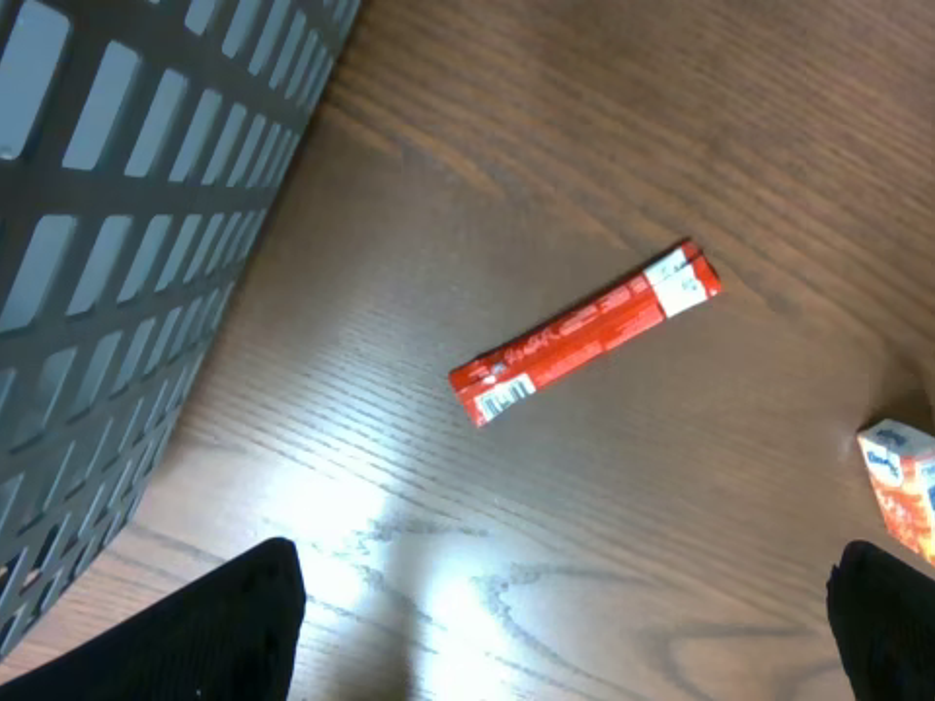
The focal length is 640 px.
1. Looking at the image, does the small orange box at (910, 460) sit to the right of the end effector?
yes
2. In this wrist-cam shot, is the red stick packet at (676, 283) on the left or the right side of the fingers?
right
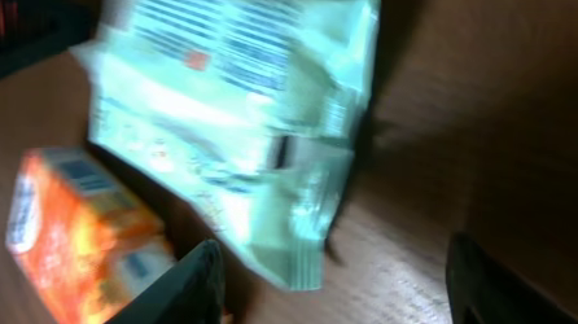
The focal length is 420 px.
3. Looking at the image, does the pale green plastic packet at (227, 61) sit to the right of the end effector?
no
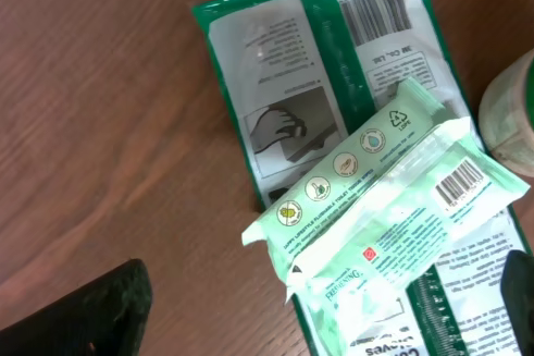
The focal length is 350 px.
4. Looking at the image, does the barcode at (376, 17) sit to the right of the end effector?
yes
